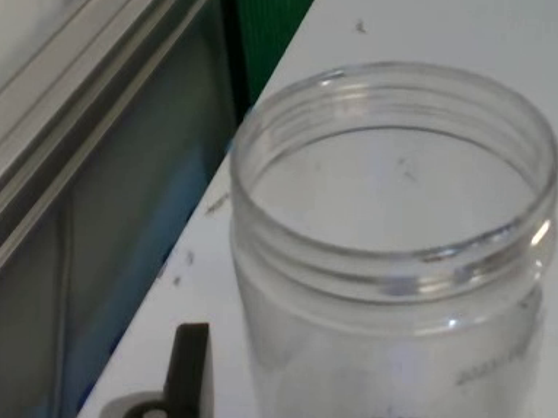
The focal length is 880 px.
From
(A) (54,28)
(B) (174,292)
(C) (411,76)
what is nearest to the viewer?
(C) (411,76)

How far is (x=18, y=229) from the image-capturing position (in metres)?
0.500

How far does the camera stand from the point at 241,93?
0.932 metres

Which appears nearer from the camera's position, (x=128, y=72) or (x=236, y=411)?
(x=236, y=411)

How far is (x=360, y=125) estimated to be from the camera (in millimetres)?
195

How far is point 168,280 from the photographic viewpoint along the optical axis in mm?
397

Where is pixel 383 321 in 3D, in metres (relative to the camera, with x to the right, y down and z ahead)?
(0.018, 0.020, 0.156)

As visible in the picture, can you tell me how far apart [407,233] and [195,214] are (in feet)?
0.746

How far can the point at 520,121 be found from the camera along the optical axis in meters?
0.177

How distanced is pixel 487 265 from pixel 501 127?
0.040 m

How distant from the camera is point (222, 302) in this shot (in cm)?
38.7

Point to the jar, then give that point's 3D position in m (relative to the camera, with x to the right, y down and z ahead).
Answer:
[395,270], at (0.020, 0.010, 0.149)

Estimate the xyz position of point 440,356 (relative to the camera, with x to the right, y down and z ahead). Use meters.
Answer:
(0.029, 0.027, 0.162)

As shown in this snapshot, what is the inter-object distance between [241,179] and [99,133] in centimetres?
42.5

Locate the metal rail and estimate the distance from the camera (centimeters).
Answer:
[21,211], 50.0 centimeters

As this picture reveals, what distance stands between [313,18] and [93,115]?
0.155 m

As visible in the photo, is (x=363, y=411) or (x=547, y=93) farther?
(x=547, y=93)

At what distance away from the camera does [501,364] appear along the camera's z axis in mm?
171

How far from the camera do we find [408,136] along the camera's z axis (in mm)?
197
